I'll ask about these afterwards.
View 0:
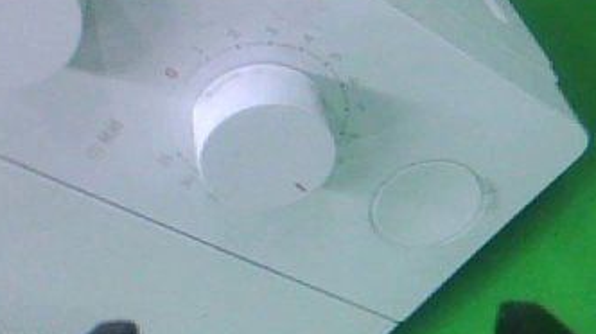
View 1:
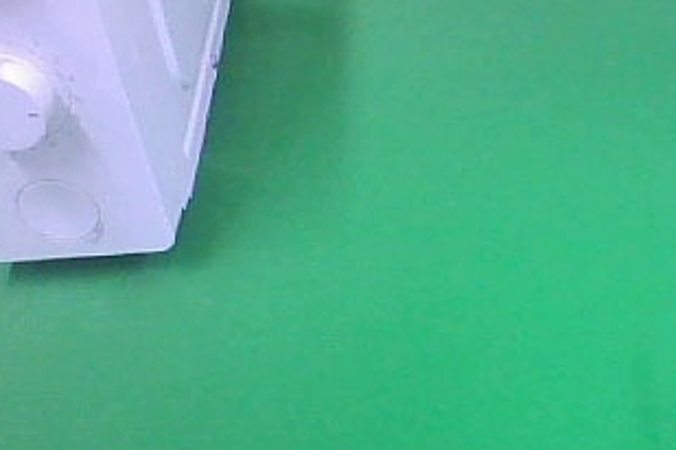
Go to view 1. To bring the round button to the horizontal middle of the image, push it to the right.
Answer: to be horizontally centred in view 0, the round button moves left.
